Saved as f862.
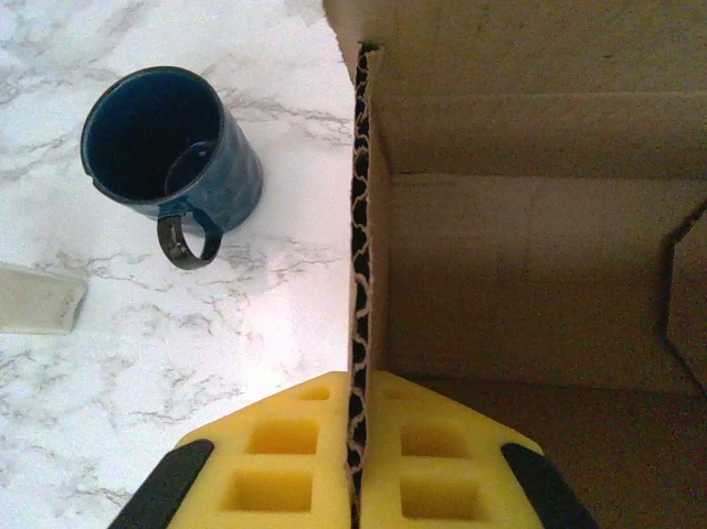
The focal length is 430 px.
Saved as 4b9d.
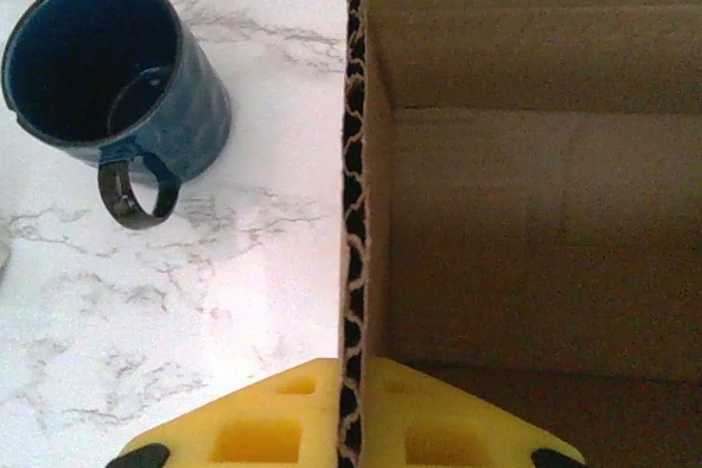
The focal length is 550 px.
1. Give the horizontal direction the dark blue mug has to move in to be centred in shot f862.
right
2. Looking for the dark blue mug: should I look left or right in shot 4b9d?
left
